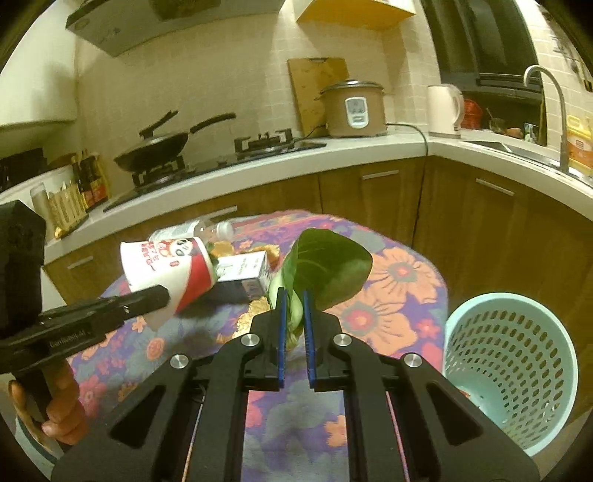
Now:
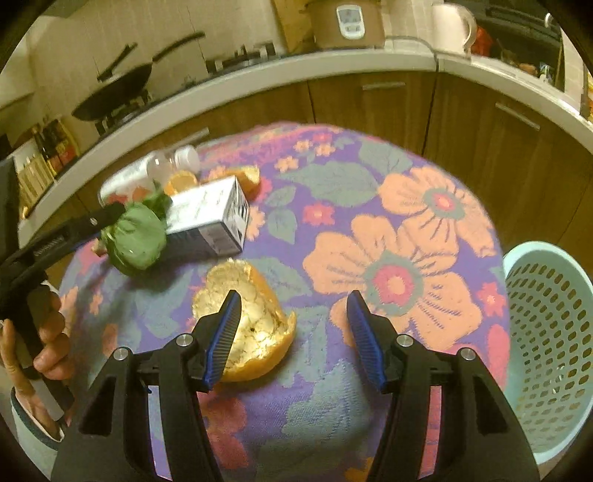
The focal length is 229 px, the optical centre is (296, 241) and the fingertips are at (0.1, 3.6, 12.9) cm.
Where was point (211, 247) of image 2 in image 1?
[246, 294]
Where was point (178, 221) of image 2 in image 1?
[224, 274]
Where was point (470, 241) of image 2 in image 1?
[417, 294]
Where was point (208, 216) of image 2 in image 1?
[248, 274]
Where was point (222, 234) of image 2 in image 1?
[256, 286]
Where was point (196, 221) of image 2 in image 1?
[239, 276]
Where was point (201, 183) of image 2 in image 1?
[239, 252]
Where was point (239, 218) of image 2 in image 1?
[266, 279]
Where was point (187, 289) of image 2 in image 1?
[226, 321]
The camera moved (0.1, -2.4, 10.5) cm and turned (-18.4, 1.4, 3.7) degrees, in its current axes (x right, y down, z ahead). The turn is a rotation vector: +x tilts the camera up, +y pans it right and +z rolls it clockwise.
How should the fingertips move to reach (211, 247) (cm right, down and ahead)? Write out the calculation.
Same point in image 1: (246, 294)
Lens distortion: too large to triangulate
Depth by eye ≈ 17.3 cm
Right of the camera ≈ -6.8 cm
Down from the camera ≈ 0.5 cm
From the fingertips = (right, down, depth) - fingertips = (-6.8, 0.5, 17.3) - (0.1, 3.6, 12.9) = (-6.9, -3.1, 4.4) cm
Would the fingertips close on that exact spot? no
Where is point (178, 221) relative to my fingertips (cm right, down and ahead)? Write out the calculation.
Same point in image 1: (224, 274)
Lens distortion: too large to triangulate
Depth by eye ≈ 16.9 cm
Right of the camera ≈ -9.6 cm
Down from the camera ≈ -1.6 cm
From the fingertips = (right, down, depth) - fingertips = (-9.6, -1.6, 16.9) - (0.1, 3.6, 12.9) = (-9.7, -5.2, 4.0) cm
Would the fingertips close on that exact spot? no
